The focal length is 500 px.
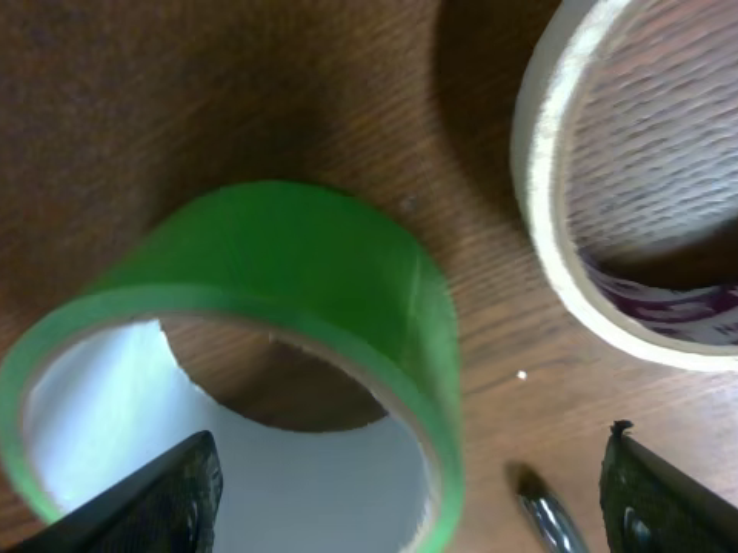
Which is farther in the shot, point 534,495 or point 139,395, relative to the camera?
point 534,495

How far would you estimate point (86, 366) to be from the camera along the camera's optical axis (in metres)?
0.112

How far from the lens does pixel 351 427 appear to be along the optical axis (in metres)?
0.156

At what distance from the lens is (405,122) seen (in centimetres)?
10.9

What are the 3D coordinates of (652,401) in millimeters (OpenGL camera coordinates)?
(82, -36, -137)

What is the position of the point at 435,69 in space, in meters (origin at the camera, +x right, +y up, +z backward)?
(0.014, 0.043, -0.103)

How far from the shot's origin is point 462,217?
0.118 metres

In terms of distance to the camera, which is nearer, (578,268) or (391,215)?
(578,268)

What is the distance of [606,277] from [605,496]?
5.3cm

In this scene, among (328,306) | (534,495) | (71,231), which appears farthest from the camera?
(534,495)

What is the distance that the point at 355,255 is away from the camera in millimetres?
98

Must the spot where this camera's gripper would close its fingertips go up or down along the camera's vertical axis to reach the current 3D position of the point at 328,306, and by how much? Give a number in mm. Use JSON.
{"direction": "up", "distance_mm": 30}

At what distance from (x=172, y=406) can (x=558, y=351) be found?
10.9 centimetres

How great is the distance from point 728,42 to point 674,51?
10 millimetres

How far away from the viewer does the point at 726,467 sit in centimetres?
14.6

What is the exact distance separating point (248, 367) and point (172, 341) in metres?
0.022

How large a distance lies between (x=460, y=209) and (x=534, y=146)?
33 mm

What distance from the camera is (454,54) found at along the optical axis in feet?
0.332

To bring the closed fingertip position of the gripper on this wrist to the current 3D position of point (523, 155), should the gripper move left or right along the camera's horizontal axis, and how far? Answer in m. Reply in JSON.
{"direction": "right", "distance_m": 0.022}

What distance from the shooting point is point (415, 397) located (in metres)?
0.081

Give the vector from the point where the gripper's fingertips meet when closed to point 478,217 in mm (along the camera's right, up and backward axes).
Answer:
(18, 49, -23)

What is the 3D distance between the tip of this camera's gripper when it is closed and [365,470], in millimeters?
52

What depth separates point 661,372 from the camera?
0.434 ft

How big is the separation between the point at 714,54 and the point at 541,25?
3.5 centimetres

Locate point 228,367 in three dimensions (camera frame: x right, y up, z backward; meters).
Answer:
(-0.041, -0.027, -0.150)

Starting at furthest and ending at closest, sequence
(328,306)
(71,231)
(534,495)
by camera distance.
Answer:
(534,495) > (71,231) > (328,306)

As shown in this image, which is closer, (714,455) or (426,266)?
(426,266)
